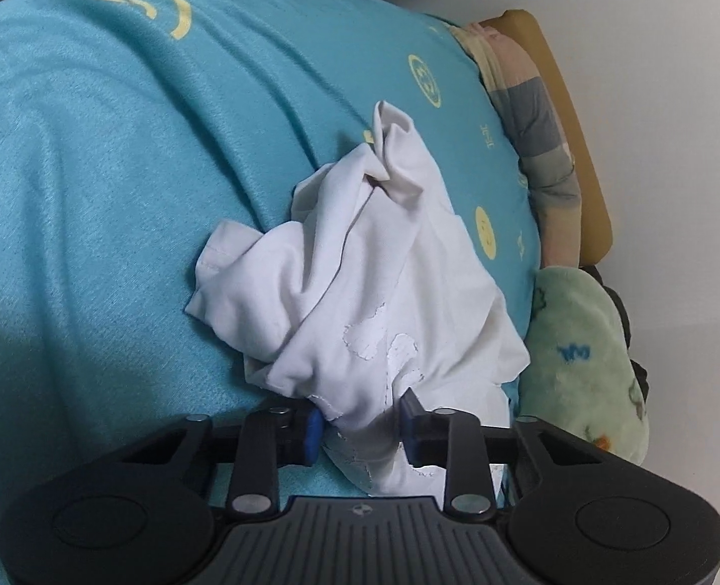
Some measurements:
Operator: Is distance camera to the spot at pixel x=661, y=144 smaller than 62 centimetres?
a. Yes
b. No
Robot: b
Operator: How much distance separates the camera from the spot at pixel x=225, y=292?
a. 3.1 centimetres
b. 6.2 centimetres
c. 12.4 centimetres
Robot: c
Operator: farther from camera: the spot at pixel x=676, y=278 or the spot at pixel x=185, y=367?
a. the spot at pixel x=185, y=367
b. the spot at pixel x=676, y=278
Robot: b
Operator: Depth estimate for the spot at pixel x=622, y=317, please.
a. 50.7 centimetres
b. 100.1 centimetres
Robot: b
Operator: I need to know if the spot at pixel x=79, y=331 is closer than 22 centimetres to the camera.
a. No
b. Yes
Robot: b
